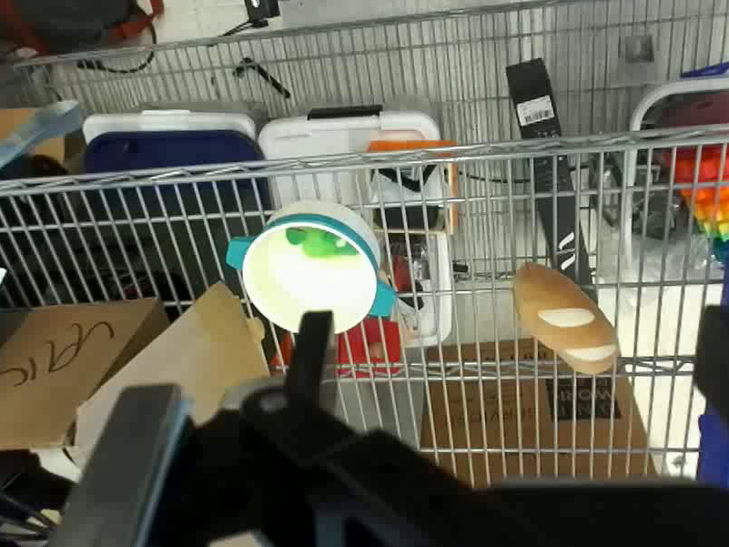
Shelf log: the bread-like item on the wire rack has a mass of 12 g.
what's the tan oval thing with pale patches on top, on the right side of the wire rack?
It looks like a toy bread loaf.
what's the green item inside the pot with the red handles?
the pot's handles are teal, not red; the green item's identity is unclear
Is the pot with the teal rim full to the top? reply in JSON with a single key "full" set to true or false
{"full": false}
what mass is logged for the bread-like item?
The bread-like item is logged at 12 g.
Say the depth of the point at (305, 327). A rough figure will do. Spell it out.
Fourteen centimetres
